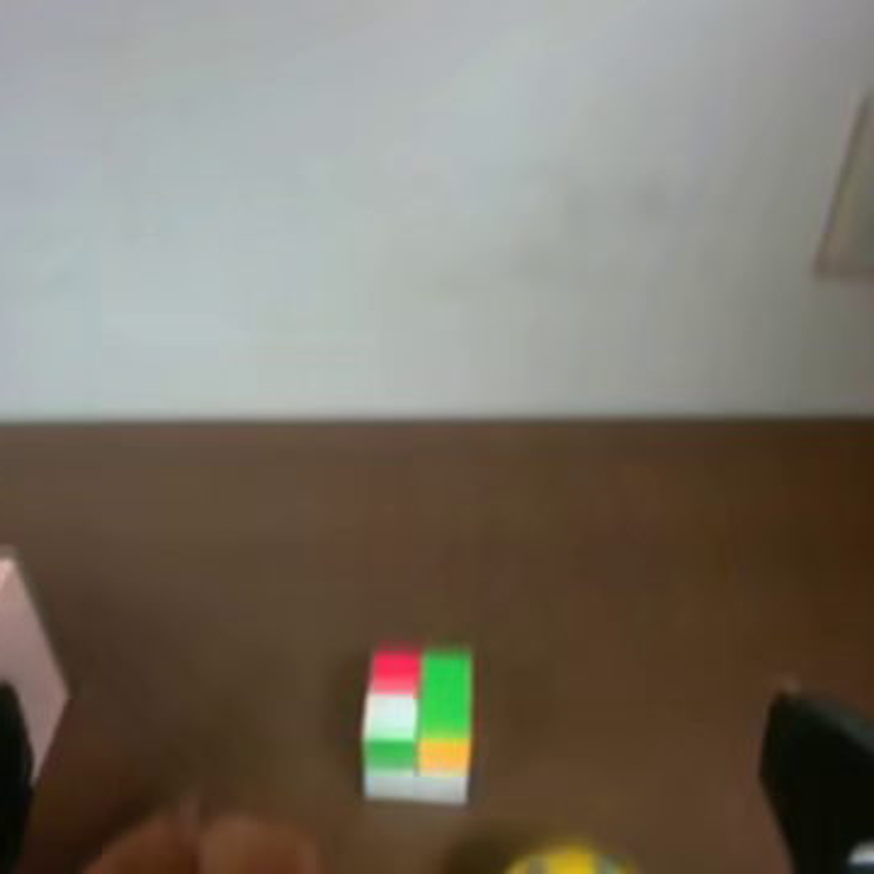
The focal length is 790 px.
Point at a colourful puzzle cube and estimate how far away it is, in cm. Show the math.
Location: (421, 678)
Edges: (417, 649), (417, 799)
Size in the image = 799 - 649 = 150 px
True size ≈ 7.0 cm
Distance = focal length × true size / size in the image = 790 × 7.0 / 150 = 36.9 cm
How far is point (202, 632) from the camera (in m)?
0.464
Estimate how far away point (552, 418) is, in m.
0.652
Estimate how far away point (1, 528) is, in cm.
54.1
